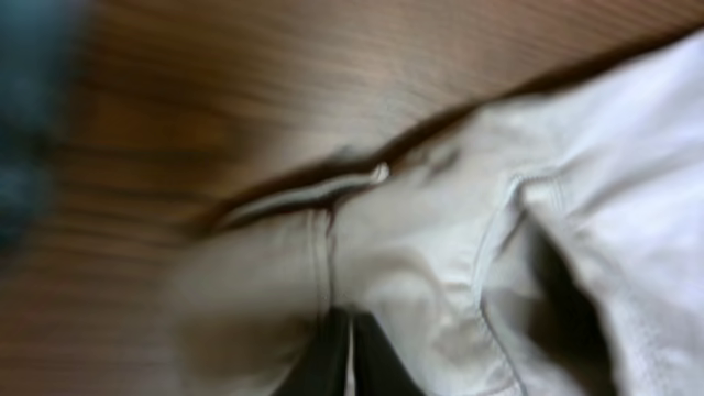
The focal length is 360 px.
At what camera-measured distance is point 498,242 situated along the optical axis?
132mm

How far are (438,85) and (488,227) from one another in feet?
0.174

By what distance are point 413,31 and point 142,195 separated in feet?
0.327

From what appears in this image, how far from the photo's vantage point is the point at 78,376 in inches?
4.50

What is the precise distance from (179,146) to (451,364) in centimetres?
11.7

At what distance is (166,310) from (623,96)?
17.9cm

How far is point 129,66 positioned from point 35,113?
0.027m

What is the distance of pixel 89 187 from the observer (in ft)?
0.341

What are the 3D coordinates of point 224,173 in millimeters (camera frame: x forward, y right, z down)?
(112, -40, -8)

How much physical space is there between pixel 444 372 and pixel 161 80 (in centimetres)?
13.2

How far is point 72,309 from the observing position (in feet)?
0.360

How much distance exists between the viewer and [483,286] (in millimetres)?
134

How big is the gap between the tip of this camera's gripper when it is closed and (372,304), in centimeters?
2.2

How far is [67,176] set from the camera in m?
0.102

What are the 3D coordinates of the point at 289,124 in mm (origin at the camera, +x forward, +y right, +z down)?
(114, -20, -24)

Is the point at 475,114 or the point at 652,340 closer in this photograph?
the point at 475,114

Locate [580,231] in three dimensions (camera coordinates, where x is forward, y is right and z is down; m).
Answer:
(0.138, 0.089, 0.013)

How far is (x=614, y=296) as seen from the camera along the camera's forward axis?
0.144 meters

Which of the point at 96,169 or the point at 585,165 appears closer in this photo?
the point at 96,169

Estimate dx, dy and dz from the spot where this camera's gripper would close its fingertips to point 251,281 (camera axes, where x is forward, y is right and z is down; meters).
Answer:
(0.018, -0.031, -0.008)

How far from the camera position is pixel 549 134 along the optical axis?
12.8 centimetres

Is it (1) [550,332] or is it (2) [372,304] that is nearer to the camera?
(2) [372,304]

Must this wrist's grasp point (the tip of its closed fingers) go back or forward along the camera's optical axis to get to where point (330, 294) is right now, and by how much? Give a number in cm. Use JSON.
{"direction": "forward", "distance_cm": 1.9}

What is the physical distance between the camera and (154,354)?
119 millimetres

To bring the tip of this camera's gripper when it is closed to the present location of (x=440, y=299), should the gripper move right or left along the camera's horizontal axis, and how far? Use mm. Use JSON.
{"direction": "right", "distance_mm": 32}
